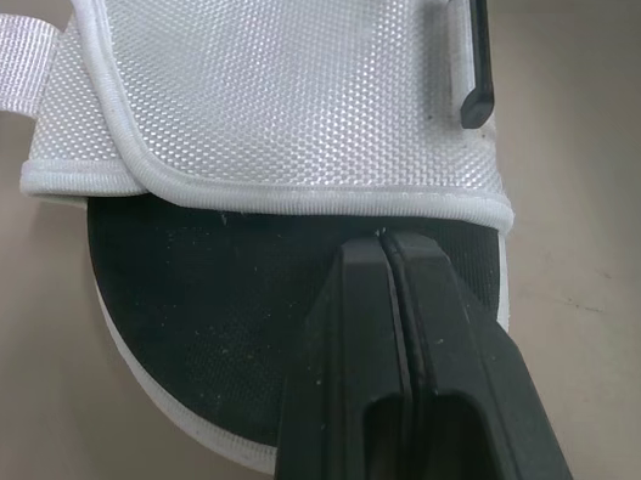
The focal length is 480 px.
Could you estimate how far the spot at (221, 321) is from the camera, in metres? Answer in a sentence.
The spot at (221, 321) is at a depth of 0.101 metres.
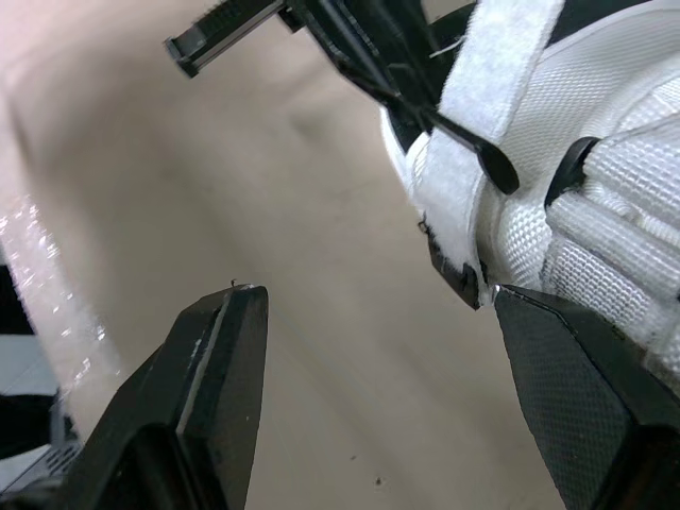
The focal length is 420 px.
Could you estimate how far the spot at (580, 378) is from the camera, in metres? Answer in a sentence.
The spot at (580, 378) is at a depth of 0.067 metres.
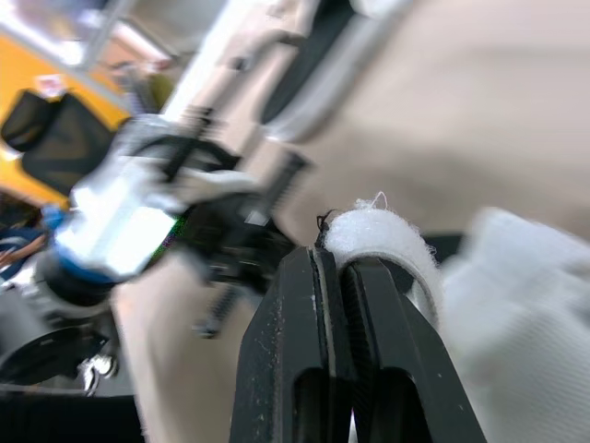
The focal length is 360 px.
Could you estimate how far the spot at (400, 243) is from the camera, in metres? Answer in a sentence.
The spot at (400, 243) is at a depth of 0.092 metres.
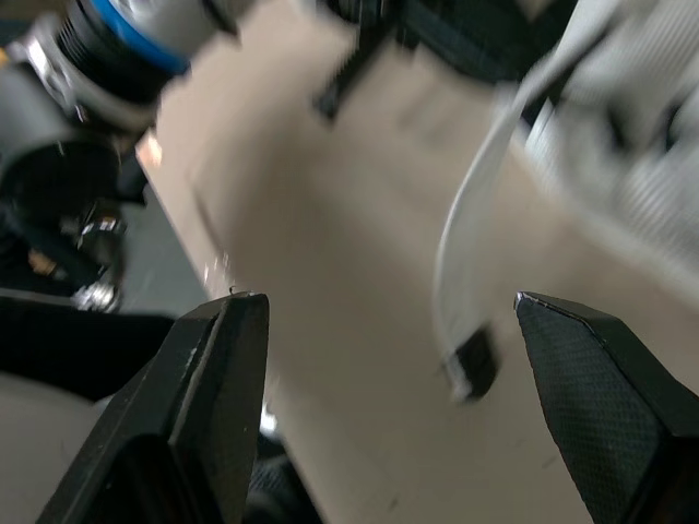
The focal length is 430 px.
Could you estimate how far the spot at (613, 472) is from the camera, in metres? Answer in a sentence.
The spot at (613, 472) is at a depth of 0.065 metres.
